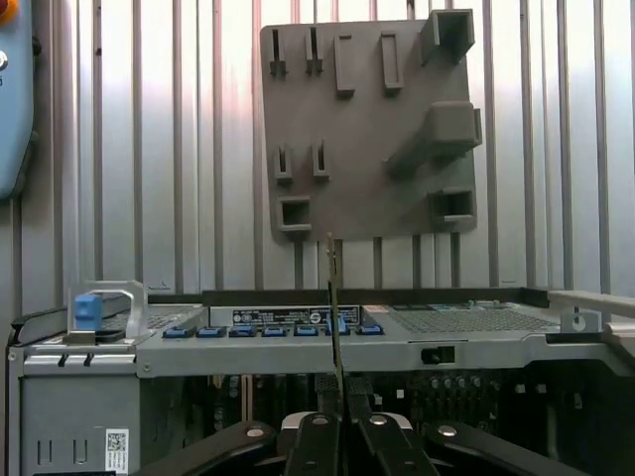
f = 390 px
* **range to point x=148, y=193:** 0.388 m
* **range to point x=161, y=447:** 0.261 m
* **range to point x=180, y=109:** 0.391 m
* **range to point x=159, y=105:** 0.390 m
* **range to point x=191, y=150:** 0.390 m
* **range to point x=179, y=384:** 0.297 m
